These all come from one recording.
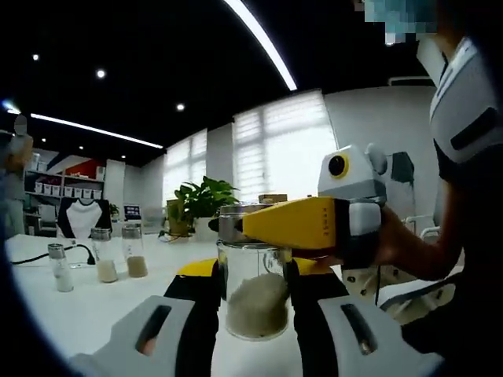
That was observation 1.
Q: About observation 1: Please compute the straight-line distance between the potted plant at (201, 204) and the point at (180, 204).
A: Approx. 0.6 feet.
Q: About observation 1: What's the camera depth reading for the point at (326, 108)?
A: Approx. 7.1 feet.
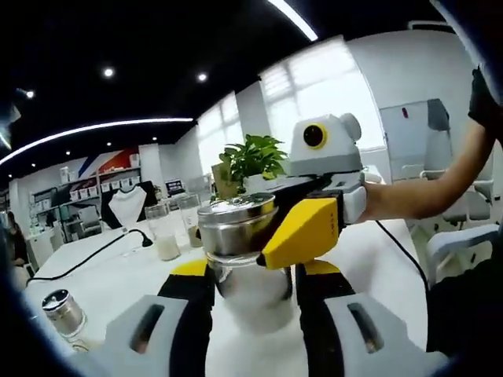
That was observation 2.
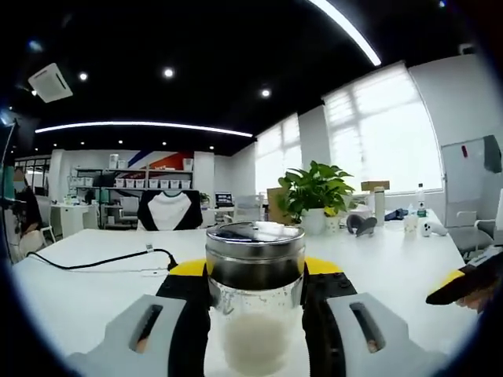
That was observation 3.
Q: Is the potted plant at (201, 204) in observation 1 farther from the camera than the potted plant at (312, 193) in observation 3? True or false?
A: True.
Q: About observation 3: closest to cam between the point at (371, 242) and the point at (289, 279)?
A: The point at (289, 279).
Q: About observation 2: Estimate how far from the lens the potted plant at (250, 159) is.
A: Approx. 2.8 feet.
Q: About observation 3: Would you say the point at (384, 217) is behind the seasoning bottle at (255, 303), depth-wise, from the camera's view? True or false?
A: True.
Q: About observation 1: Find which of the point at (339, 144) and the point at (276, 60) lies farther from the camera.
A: The point at (339, 144).
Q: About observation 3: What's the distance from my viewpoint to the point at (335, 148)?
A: Approx. 7.9 feet.
